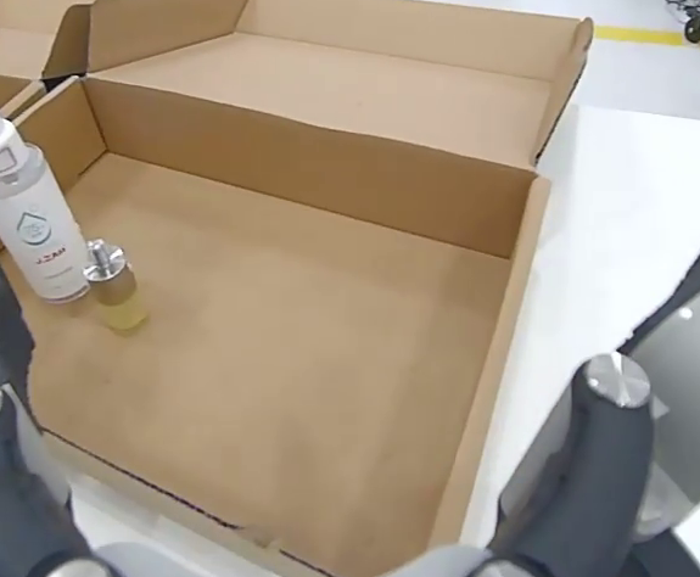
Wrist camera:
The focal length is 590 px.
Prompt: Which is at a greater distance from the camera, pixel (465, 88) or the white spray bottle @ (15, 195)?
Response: pixel (465, 88)

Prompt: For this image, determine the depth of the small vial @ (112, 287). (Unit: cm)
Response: 30.7

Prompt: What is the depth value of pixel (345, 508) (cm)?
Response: 27.1

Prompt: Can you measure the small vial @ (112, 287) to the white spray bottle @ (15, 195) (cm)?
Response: 6.8

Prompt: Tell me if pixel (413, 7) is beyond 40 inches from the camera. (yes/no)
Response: no

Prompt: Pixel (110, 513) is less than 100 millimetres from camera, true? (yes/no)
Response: no

